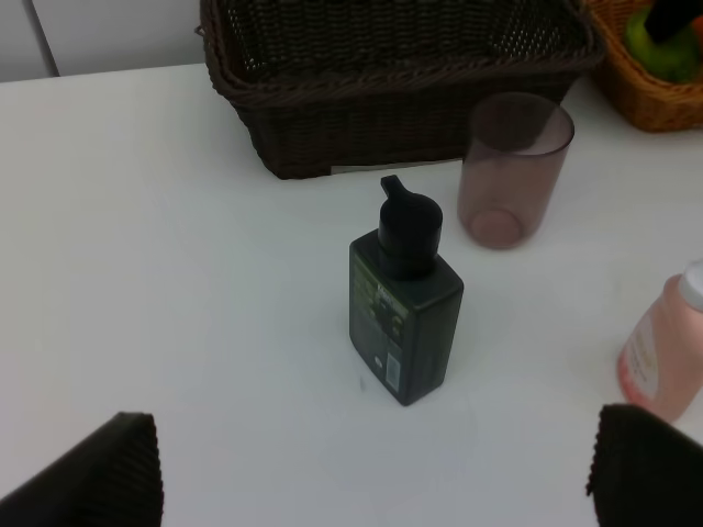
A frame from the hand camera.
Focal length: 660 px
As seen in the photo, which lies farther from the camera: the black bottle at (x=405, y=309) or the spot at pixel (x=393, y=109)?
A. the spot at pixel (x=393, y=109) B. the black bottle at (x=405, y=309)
A.
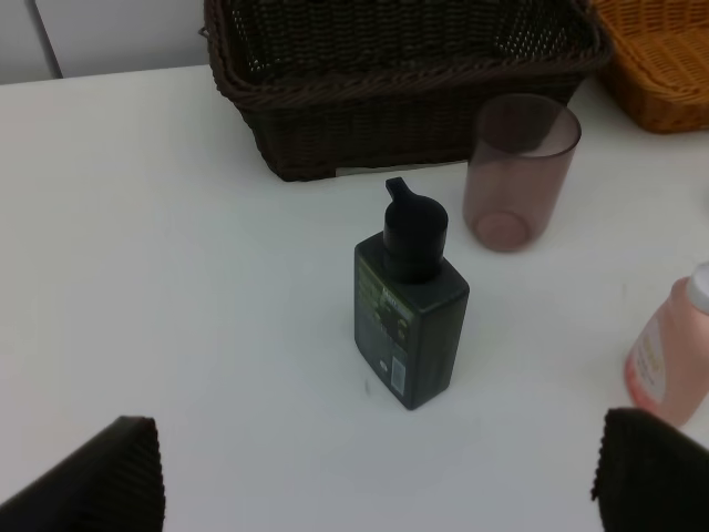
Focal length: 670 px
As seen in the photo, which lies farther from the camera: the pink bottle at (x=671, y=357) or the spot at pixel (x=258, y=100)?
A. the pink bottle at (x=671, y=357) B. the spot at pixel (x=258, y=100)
B.
